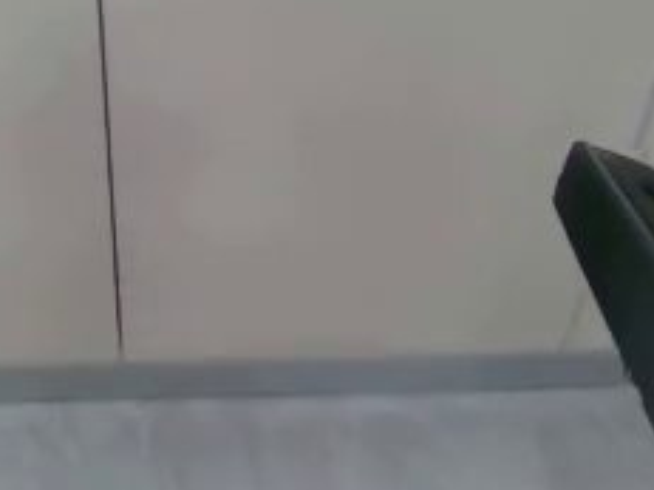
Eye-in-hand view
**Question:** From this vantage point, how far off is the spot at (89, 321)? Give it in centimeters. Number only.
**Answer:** 79.8

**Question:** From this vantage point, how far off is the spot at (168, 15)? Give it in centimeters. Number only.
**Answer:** 62.1

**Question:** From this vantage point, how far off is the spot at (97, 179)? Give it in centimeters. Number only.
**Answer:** 70.0

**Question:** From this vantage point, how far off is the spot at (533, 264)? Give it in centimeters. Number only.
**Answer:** 83.7

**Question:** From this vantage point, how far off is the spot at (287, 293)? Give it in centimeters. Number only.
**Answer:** 81.7

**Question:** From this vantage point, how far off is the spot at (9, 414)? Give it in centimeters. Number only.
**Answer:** 90.9

